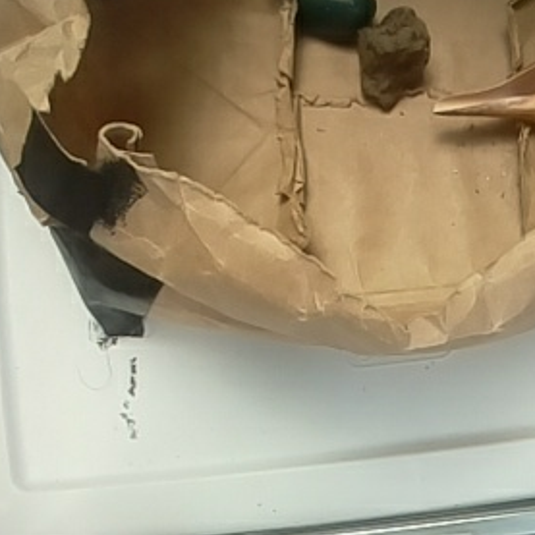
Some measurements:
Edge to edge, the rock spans 3.0 centimetres.
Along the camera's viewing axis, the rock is 27.0 centimetres out.
